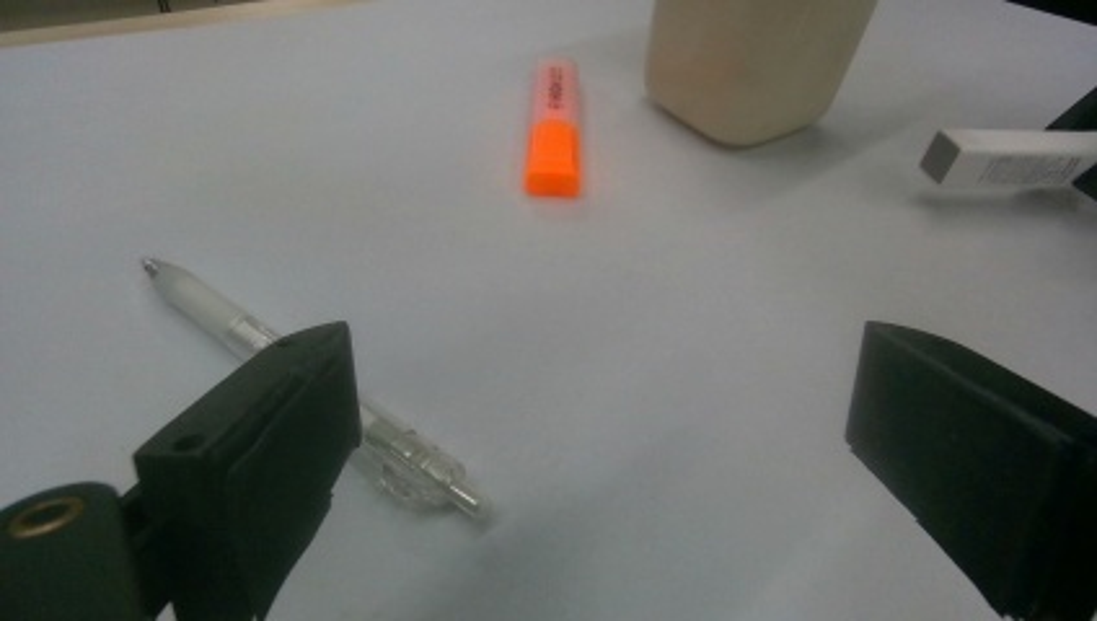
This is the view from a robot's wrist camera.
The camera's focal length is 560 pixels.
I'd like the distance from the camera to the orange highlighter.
roughly 23.8 centimeters

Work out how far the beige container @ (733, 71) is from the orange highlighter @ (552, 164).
roughly 9.2 centimeters

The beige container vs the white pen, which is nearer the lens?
the white pen

